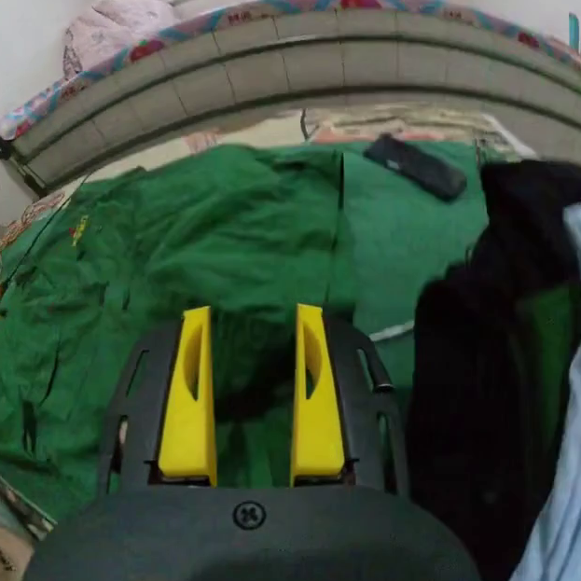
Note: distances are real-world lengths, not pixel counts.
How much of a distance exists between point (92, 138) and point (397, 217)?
6.904 feet

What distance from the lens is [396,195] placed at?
2.100 ft

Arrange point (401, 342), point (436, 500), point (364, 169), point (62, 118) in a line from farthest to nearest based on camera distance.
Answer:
1. point (62, 118)
2. point (364, 169)
3. point (401, 342)
4. point (436, 500)

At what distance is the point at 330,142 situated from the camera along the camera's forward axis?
82.2 cm

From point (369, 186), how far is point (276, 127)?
551 mm

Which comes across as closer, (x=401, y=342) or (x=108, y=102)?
(x=401, y=342)

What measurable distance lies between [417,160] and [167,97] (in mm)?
1579

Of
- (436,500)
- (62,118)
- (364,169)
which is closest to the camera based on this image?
(436,500)

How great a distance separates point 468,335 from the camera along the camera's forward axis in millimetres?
258

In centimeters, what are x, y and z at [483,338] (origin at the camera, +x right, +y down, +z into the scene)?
(21.0, 4.6, 24.1)

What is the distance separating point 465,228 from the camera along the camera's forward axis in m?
0.566

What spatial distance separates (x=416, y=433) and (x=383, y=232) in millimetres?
433

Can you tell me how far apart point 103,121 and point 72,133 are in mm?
302

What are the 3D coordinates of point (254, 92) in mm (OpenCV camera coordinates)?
(-190, -1255, 1404)

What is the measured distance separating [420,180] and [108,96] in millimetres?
1917

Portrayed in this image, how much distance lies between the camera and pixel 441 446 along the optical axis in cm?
25.2

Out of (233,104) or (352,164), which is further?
(233,104)

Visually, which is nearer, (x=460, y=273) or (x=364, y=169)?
(x=460, y=273)

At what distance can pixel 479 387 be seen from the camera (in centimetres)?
23.3

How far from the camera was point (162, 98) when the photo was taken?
52.55 inches

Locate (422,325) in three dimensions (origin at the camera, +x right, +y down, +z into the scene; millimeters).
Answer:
(166, 41, 306)

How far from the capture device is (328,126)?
0.915m

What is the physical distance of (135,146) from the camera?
152.3cm
